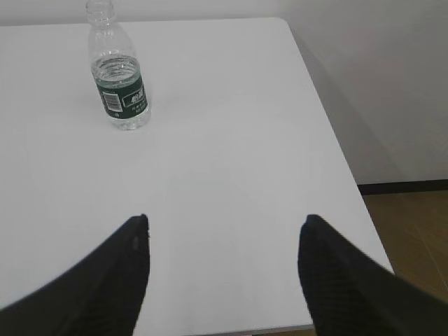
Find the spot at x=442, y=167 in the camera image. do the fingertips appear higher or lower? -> Lower.
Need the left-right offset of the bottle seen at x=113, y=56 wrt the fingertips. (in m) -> 0.125 m left.
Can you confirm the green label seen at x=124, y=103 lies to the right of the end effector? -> Nope.
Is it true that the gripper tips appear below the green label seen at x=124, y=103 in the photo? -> Yep.
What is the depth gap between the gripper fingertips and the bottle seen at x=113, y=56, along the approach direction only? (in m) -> 0.332 m.
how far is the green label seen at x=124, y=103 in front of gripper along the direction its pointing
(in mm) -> 346 mm.
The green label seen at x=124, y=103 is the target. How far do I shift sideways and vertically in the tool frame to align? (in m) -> 0.122 m left, 0.052 m down.
